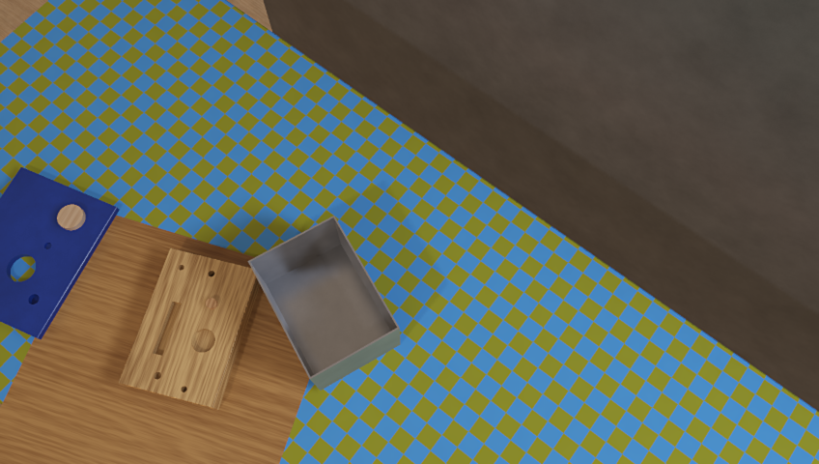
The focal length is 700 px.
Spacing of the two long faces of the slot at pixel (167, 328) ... 1.0 cm
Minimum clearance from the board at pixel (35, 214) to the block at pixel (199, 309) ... 8.5 cm
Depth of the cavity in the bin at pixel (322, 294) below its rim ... 8.2 cm
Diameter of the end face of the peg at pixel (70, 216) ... 2.8 cm
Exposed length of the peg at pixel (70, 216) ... 0.7 cm
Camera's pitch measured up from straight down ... 20 degrees
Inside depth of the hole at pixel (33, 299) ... 0.7 cm
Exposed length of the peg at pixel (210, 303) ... 0.6 cm
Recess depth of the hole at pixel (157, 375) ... 0.5 cm
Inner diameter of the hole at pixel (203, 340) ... 2.4 cm
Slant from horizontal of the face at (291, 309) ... 0 degrees
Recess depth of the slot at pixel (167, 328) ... 0.8 cm
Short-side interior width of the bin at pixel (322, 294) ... 9.2 cm
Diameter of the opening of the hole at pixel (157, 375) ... 0.7 cm
